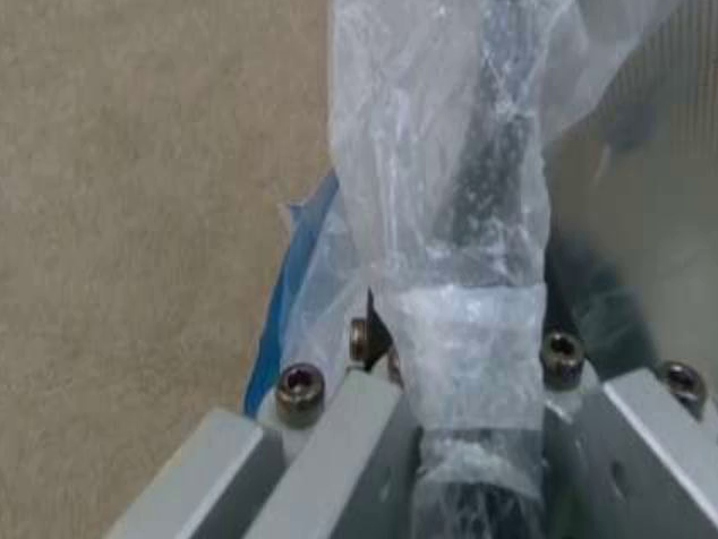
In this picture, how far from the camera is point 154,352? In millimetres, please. about 447 millimetres
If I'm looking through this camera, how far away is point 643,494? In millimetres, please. about 76 millimetres
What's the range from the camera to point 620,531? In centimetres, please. about 8.4 centimetres
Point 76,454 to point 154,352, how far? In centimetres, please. about 7.4 centimetres
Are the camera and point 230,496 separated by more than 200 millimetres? no
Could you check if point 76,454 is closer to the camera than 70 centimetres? yes
